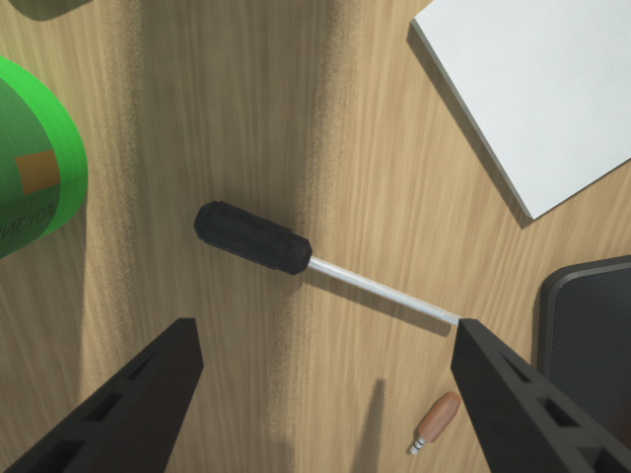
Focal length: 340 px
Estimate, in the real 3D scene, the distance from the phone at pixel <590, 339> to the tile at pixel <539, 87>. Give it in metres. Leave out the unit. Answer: 0.107
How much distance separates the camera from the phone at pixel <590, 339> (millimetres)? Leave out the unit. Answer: 145
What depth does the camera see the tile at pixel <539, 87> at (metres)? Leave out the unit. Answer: 0.110
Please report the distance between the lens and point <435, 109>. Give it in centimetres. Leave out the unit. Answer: 11.7
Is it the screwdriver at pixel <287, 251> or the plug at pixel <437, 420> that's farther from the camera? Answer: plug
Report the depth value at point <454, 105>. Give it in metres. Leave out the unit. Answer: 0.117
